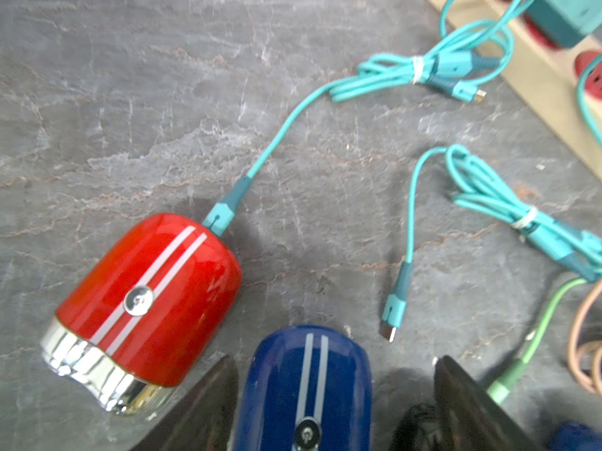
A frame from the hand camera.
jaw alignment to the red shaver at (149, 297): 2.9 inches left, 0.4 inches up.
tool tip to the blue shaver at (309, 386): 0.9 inches.
the red shaver at (149, 297) z distance from camera: 4.2 inches.
